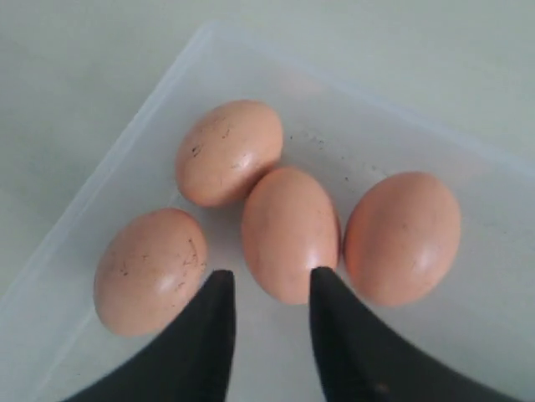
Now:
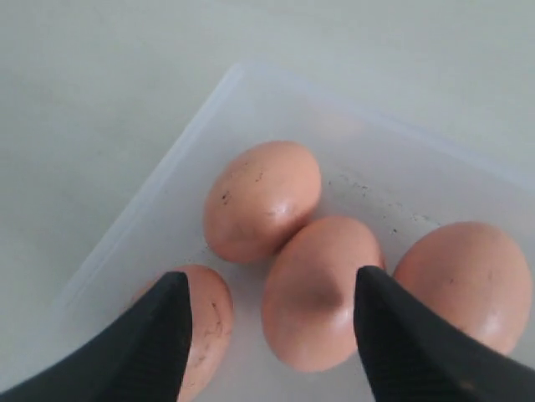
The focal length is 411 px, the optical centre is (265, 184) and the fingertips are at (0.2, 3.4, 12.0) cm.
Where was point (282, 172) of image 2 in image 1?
[247, 130]
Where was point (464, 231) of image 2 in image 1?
[406, 182]
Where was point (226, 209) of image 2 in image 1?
[196, 162]
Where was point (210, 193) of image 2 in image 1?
[181, 145]
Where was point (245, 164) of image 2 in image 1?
[214, 121]
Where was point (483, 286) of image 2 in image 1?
[421, 228]
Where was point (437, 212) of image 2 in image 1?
[384, 162]
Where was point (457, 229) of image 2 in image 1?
[400, 180]
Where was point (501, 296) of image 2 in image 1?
[436, 235]
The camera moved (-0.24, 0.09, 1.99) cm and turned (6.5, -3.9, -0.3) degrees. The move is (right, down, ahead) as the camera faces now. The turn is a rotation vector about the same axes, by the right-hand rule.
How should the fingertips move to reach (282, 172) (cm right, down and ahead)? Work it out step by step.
Match in image 1: (247, 130)
Lens distortion: small
Without the rotation = (247, 130) rotated by (-6.5, 3.9, 0.3) degrees = (275, 177)
Shift in x = 275 - 282 = -7 px, too small to triangulate
Depth by eye ≈ 15.8 cm
Right of the camera = (x - centre x) · depth / focal length = (282 - 265) · 15.8 / 411 = 0.7 cm
Down from the camera = (y - centre y) · depth / focal length = (172 - 184) · 15.8 / 411 = -0.5 cm
Offset = (right, down, depth) - fingertips = (0.7, -0.5, 15.8) - (0.2, 3.4, 12.0) = (0.5, -3.9, 3.8) cm
Between the fingers? no
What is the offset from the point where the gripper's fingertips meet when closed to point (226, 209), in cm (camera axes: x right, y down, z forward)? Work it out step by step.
Match in image 1: (196, 162)
Lens distortion: small
Without the rotation = (196, 162) rotated by (-6.5, 3.9, 0.3) degrees = (224, 208)
Shift in x = 224 - 226 = -2 px, too small to triangulate
Depth by eye ≈ 15.6 cm
Right of the camera = (x - centre x) · depth / focal length = (226 - 265) · 15.6 / 411 = -1.5 cm
Down from the camera = (y - centre y) · depth / focal length = (209 - 184) · 15.6 / 411 = 0.9 cm
Offset = (right, down, depth) - fingertips = (-1.5, 0.9, 15.6) - (0.2, 3.4, 12.0) = (-1.7, -2.5, 3.6) cm
Between the fingers? no
